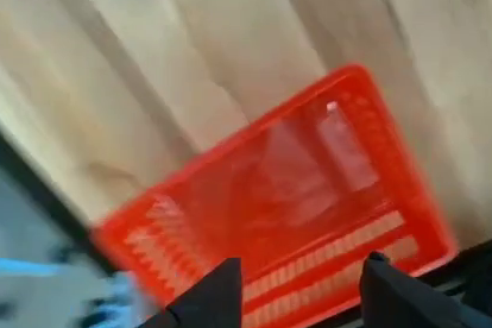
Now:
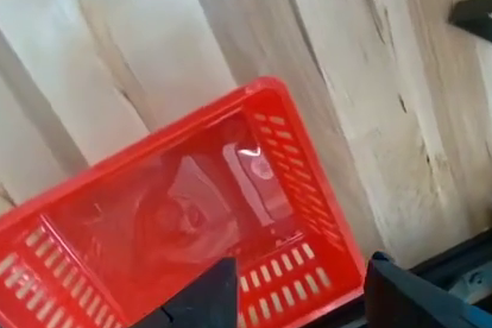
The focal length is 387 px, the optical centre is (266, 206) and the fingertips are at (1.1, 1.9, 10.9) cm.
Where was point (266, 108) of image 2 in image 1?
[350, 92]
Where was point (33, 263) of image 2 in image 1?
[156, 234]
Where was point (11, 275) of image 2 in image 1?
[140, 243]
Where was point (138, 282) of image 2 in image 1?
[239, 247]
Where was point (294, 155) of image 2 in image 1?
[377, 132]
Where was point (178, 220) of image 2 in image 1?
[273, 194]
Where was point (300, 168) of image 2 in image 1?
[384, 144]
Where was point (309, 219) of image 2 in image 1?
[395, 190]
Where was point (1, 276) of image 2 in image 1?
[133, 244]
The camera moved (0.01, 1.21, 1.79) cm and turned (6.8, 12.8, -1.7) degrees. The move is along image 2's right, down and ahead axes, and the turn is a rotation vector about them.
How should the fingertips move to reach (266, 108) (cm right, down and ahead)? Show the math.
In image 1: (350, 92)
Lens distortion: small
Corrected for the turn = (350, 92) rotated by (-6.8, -12.8, 1.7) degrees = (264, 144)
Disparity in y = 144 - 108 = 36 px
Pixels from centre = 144 - 206 = -62 px
Depth = (focal length · move down - pixels from centre · move ahead) / disparity = (387 · 1.21 - (-62) · 1.79) / 36 = (468.27 - (-110.98)) / 36 = 579.25 / 36 = 16.1 cm
Right of the camera = (x - centre x) · depth / focal length = (266 - 266) · 16.1 / 387 = 0.0 cm
Down from the camera = (y - centre y) · depth / focal length = (108 - 206) · 16.1 / 387 = -4.1 cm
Offset = (right, down, depth) - fingertips = (0.0, -4.1, 16.1) - (1.1, 1.9, 10.9) = (-1.1, -6.0, 5.2) cm
Would closing now pinch that exact spot? no
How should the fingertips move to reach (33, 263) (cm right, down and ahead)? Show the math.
In image 1: (156, 234)
Lens distortion: small, but the shift is too small to rely on once the turn is undone
Estimated depth ≈ 19.1 cm
Right of the camera = (x - centre x) · depth / focal length = (33 - 266) · 19.1 / 387 = -11.5 cm
Down from the camera = (y - centre y) · depth / focal length = (263 - 206) · 19.1 / 387 = 2.8 cm
Offset = (right, down, depth) - fingertips = (-11.5, 2.8, 19.1) - (1.1, 1.9, 10.9) = (-12.6, 0.9, 8.2) cm
Would closing now pinch that exact spot? no
